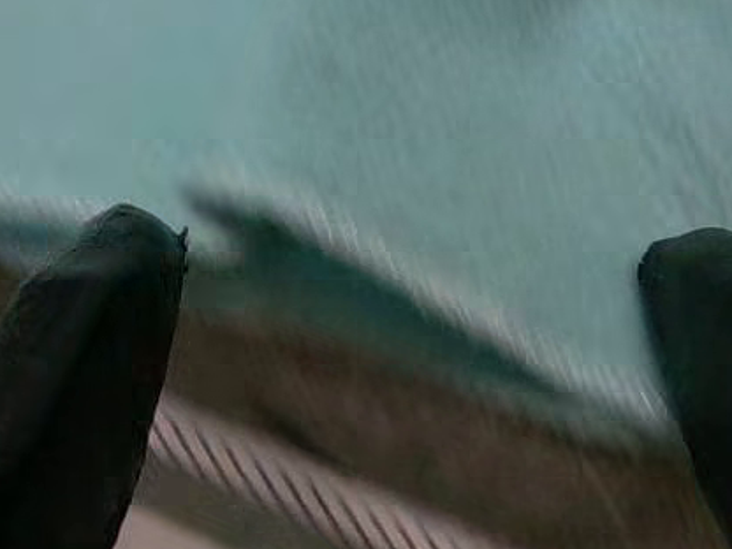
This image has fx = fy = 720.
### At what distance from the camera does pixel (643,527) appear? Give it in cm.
About 11.4 centimeters.

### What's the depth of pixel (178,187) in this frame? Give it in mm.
About 103 millimeters.

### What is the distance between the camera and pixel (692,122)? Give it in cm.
About 10.2 centimeters.

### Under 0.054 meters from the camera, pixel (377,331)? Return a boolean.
False

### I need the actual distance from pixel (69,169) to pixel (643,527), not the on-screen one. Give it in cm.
About 10.4 centimeters.

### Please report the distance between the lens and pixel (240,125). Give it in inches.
About 4.1 inches.

